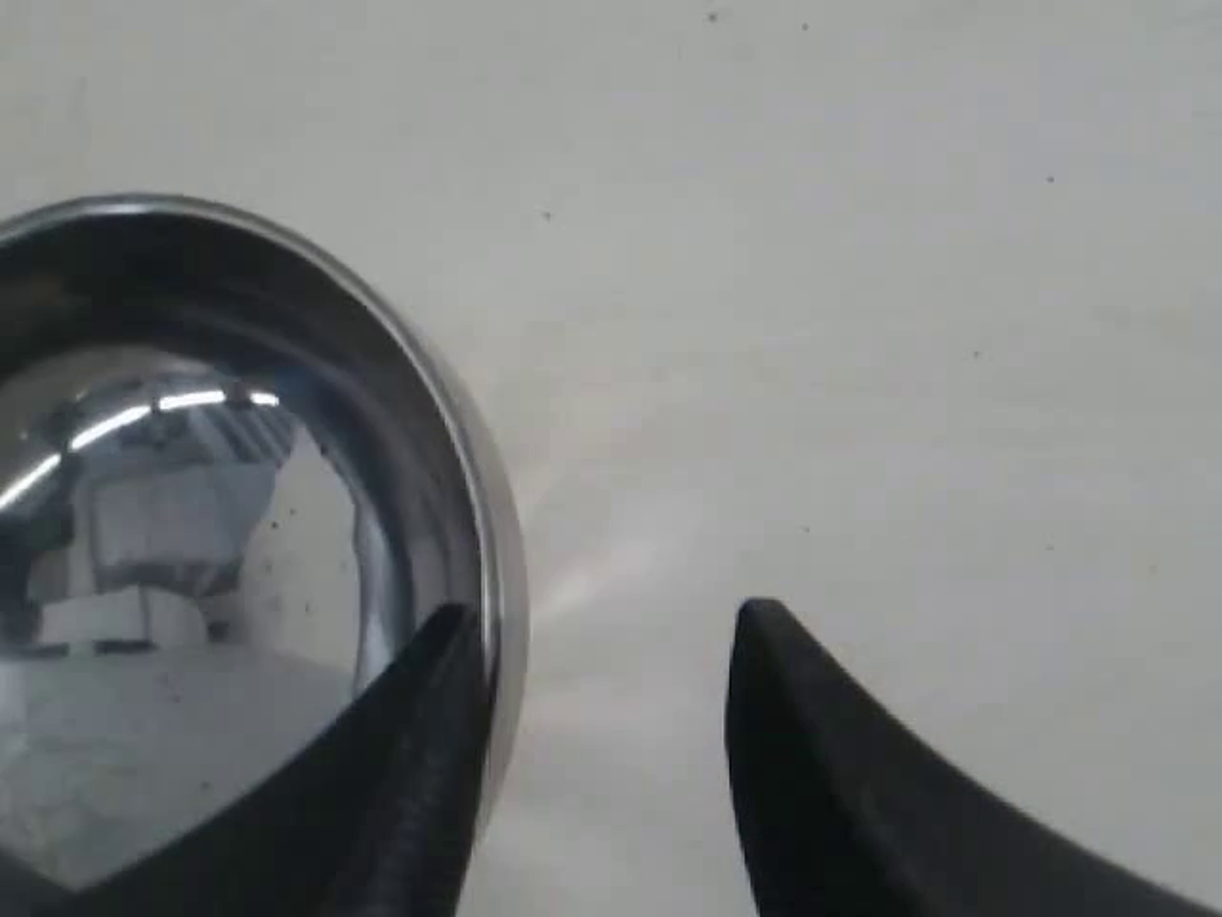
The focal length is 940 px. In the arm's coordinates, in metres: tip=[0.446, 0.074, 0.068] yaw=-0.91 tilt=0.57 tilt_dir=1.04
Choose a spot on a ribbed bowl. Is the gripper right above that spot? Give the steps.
Ribbed bowl: at (193, 480)
Where the gripper would land: (678, 640)
Error right in the picture ≈ -0.083 m
Error up in the picture ≈ 0.027 m
Picture right, in the arm's axes = (cos(yaw), sin(yaw)) = (cos(-0.91), sin(-0.91)) = (0.614, -0.790)
Picture up, in the arm's axes = (-sin(yaw), cos(yaw)) = (0.790, 0.614)
Move = error right × picture right + error up × picture up = -0.083 × (0.614, -0.790) + 0.027 × (0.790, 0.614) = (-0.030, 0.082) m
New position = tip + move = (0.446, 0.074) + (-0.030, 0.082) = (0.416, 0.156) m
Length of the move = √((-0.030)² + 0.082²) = 0.087 m
Lined up (within 0.02 m)? 0.087 ≥ 0.02, so no
